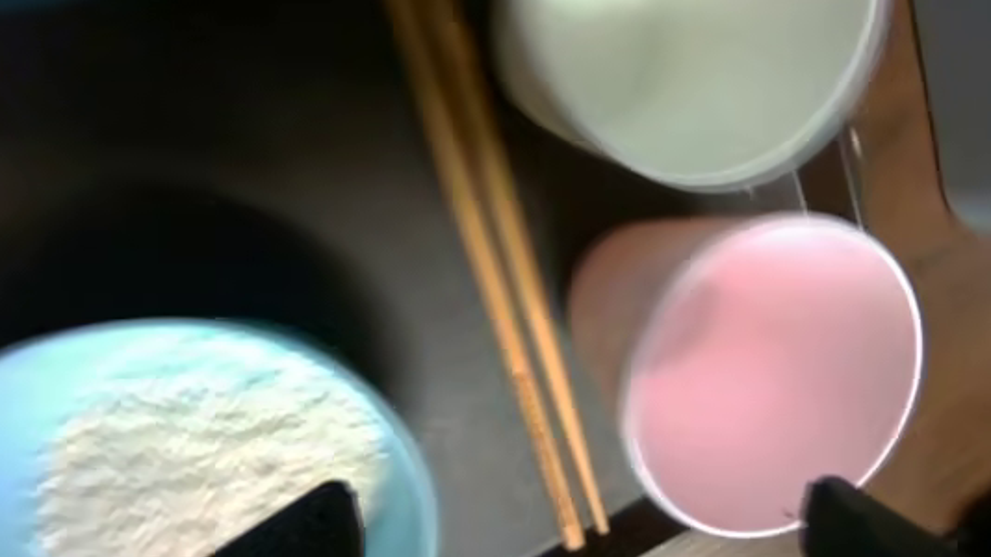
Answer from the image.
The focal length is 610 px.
Moving the pink-lined cup which way, left or right, would make it less off-centre in the picture?
Answer:
left
If the robot turned its wrist camera as little as possible so that the bowl located at (41, 377) just slipped out of view, would it turn left or right?
Answer:
right
A person stands in front of the camera, facing it. Which of their hands, right or left, is nearer to the pink-lined cup?
Answer:
left
